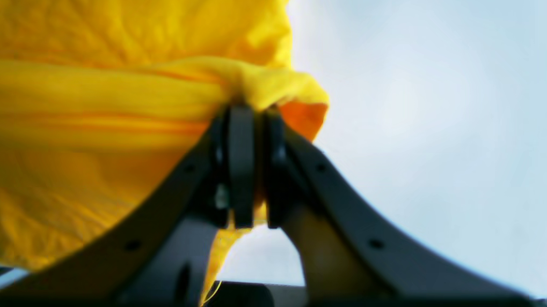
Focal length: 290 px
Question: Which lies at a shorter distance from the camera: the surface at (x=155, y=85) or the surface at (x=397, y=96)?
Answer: The closer one is the surface at (x=155, y=85).

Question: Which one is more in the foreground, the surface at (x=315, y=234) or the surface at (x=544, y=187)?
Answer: Going with the surface at (x=315, y=234).

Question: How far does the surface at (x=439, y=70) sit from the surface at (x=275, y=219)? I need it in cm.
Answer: Just about 15.5 centimeters.

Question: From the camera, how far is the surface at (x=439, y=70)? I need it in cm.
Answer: 19.0 centimeters or so.

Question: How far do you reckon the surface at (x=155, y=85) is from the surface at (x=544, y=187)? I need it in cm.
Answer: I get 23.8 centimeters.

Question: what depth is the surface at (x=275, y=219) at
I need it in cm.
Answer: Somewhere near 10.3 centimeters.

